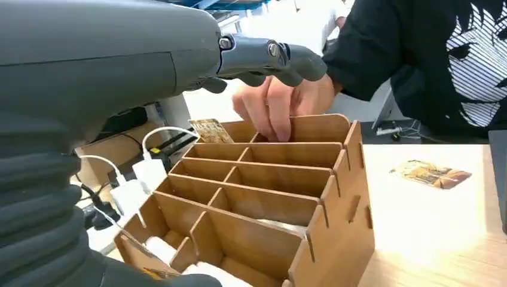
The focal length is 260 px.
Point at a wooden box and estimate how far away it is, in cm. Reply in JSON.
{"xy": [293, 182], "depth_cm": 22.0}
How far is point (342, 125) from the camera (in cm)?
21.9
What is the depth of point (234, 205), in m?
0.245
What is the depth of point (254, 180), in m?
0.251
